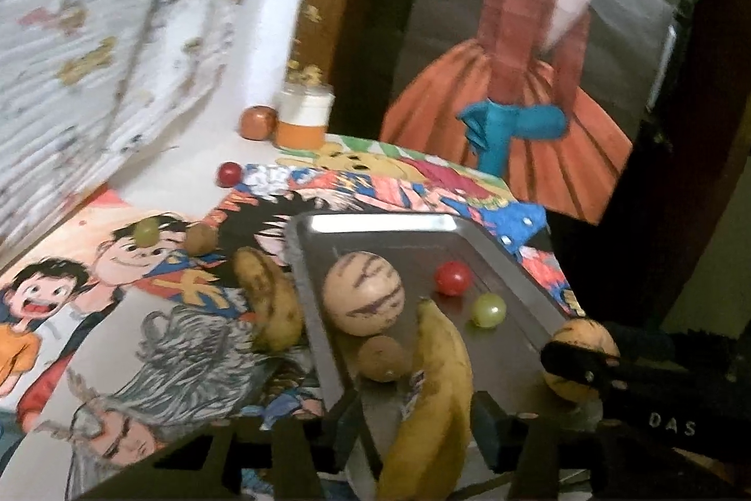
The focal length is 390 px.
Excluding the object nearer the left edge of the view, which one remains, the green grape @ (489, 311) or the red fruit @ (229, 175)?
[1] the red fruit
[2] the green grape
[2] the green grape

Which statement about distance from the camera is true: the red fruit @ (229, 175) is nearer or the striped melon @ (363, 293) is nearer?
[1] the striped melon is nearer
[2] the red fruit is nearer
[1] the striped melon is nearer

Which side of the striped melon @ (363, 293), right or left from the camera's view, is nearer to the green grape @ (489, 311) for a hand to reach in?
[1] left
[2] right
[2] right

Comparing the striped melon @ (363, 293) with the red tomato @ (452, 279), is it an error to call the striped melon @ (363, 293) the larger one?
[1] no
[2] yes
[1] no

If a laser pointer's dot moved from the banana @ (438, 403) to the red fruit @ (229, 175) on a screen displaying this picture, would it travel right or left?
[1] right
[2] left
[2] left

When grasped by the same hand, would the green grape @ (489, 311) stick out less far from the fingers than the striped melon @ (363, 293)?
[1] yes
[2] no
[1] yes

